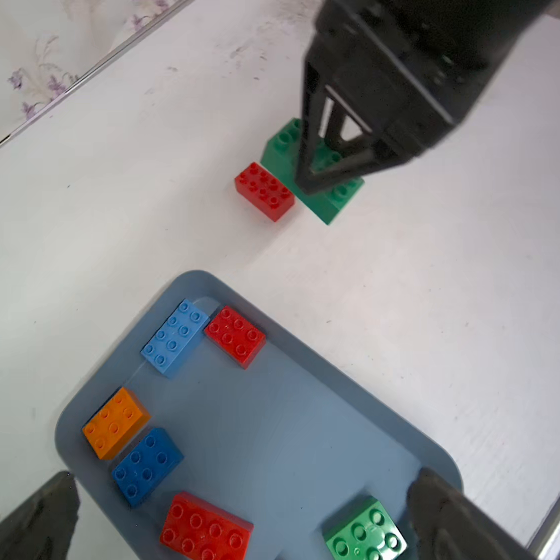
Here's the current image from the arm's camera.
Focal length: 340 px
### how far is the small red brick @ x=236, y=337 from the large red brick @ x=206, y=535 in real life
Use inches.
5.7 inches

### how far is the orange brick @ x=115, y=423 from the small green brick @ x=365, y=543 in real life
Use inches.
8.3 inches

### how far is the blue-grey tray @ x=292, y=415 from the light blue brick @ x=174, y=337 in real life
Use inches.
4.9 inches

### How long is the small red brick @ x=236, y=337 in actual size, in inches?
2.1 inches

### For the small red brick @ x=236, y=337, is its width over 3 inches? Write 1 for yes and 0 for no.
0

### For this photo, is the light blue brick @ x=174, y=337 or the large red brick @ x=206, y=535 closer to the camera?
the large red brick

